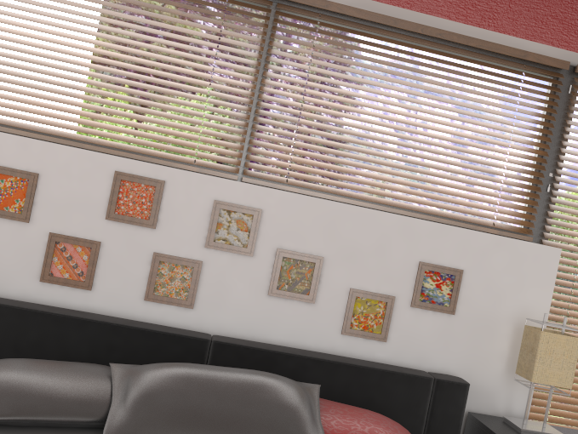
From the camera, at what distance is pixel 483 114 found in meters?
3.60

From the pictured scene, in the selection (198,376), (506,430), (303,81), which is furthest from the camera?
(303,81)

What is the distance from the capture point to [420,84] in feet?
11.6

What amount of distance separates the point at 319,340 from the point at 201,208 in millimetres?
746

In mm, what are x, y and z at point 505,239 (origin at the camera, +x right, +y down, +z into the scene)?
(952, 99, 3263)

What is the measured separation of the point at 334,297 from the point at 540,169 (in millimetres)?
1212

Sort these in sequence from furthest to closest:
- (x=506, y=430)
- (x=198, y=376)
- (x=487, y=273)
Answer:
(x=487, y=273)
(x=506, y=430)
(x=198, y=376)

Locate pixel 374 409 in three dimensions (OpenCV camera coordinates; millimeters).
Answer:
(344, 781, 3021)

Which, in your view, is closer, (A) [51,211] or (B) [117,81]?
(A) [51,211]

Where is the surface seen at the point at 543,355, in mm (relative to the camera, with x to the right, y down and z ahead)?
(1027, 558, 2969)

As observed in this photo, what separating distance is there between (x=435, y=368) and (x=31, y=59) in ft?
7.22

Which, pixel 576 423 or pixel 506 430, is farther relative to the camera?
pixel 576 423

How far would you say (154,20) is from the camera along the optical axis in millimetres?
3462

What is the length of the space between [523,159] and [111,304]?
6.65 ft

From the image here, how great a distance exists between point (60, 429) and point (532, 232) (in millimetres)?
2300

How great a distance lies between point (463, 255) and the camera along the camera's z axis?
3246 millimetres

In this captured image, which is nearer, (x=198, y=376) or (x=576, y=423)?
(x=198, y=376)

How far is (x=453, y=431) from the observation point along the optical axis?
3.05m

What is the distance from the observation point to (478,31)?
3401 mm

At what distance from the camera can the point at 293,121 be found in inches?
136

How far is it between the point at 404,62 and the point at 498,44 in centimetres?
45

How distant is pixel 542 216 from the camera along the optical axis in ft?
11.8

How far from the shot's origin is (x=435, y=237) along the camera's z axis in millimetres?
3234
